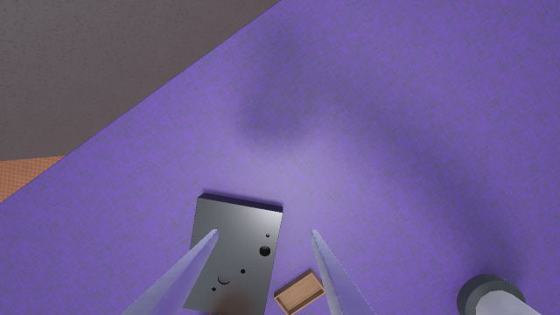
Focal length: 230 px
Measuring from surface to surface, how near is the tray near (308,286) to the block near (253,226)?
11 mm.

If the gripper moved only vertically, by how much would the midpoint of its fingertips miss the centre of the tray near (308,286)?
178 mm.

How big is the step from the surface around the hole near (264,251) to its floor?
20 mm.

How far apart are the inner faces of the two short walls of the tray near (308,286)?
66 mm.

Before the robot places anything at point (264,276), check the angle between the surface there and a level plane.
0°.

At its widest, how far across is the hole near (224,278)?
19 mm.

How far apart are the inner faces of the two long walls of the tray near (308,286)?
34 mm.

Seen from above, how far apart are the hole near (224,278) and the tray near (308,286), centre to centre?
116 mm.

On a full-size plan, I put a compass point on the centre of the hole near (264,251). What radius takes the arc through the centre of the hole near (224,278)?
72 mm.

